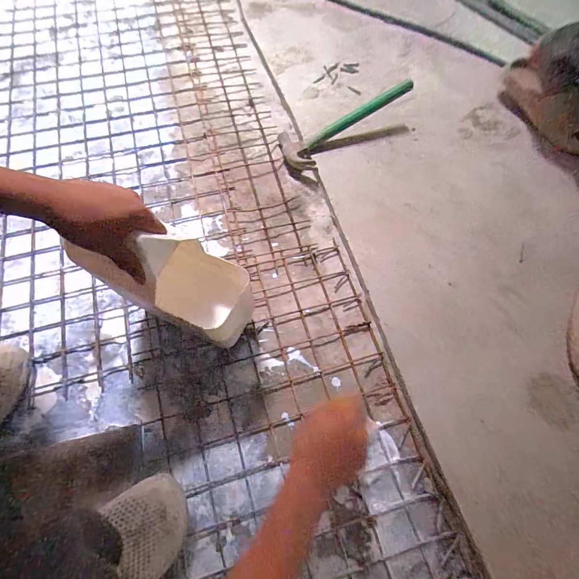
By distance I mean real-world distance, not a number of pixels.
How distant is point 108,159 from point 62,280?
0.993ft

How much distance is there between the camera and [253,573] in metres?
0.467

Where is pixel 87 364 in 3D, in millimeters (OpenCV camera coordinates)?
(-353, 130, 580)

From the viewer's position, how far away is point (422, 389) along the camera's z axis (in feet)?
1.849

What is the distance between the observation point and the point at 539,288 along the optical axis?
636mm

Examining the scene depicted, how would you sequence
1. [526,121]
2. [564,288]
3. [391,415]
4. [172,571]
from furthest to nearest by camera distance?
[526,121]
[564,288]
[391,415]
[172,571]

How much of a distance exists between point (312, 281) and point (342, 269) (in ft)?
0.213

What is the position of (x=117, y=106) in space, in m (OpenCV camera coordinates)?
(-0.430, -0.455, 0.830)

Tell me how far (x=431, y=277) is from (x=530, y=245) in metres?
0.242

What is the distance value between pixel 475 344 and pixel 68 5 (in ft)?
4.737

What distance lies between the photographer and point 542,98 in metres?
0.823

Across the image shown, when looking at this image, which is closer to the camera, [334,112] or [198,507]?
[198,507]

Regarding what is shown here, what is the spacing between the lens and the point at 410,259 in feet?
2.144

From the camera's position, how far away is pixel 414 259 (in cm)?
65.2

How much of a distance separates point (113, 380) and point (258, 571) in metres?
0.367

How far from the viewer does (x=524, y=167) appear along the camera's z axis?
78.0 centimetres

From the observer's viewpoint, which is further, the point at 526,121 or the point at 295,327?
the point at 526,121

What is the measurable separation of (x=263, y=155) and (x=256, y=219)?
176 millimetres

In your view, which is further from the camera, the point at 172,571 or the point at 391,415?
the point at 391,415

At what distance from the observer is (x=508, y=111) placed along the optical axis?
2.807ft

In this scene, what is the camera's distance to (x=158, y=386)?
565 mm

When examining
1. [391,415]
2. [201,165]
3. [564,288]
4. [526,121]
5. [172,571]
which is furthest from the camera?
[526,121]

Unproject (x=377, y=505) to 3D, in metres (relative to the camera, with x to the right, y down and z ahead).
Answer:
(0.133, 0.328, 0.504)
